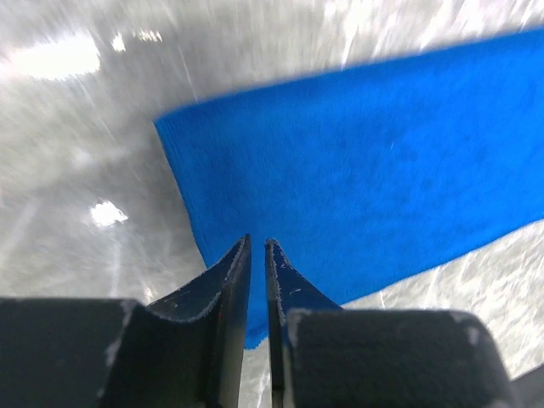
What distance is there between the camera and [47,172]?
14.4 cm

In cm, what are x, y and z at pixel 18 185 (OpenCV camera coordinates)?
(-10.9, -0.9, 14.2)

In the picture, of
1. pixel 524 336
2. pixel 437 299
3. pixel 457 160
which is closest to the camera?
pixel 457 160

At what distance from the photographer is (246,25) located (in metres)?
0.150

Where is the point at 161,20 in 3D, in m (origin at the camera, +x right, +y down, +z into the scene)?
(-0.046, -0.078, 0.138)

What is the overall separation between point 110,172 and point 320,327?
14.6cm

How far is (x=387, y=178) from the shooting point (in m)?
0.205

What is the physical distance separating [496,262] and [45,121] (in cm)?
33.5

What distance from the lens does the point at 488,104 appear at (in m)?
0.210

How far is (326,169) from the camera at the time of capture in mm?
188

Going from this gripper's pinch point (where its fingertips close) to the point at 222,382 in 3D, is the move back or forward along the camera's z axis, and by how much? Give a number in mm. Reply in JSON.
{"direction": "back", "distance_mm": 82}

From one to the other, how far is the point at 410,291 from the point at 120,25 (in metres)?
0.254

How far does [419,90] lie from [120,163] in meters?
0.165

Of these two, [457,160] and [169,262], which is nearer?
[169,262]

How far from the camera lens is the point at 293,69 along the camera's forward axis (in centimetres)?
16.4

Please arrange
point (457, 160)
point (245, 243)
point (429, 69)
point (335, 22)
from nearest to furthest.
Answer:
1. point (245, 243)
2. point (335, 22)
3. point (429, 69)
4. point (457, 160)

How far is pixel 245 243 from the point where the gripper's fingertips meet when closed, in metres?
0.016

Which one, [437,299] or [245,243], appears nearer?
[245,243]

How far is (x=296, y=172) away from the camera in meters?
0.183

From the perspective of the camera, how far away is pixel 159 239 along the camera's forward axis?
0.566 feet

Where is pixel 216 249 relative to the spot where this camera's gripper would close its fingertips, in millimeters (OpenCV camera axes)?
(-24, 6, 34)

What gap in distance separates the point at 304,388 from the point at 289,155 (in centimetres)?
15.5

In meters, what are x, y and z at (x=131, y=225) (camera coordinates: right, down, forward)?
(-0.069, 0.010, 0.165)

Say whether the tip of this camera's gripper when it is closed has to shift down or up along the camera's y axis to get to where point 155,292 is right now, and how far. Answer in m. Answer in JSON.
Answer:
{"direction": "down", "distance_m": 0.030}

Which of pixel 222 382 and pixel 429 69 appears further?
pixel 429 69

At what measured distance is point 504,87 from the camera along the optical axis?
20.9 cm

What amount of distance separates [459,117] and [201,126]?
16.0cm
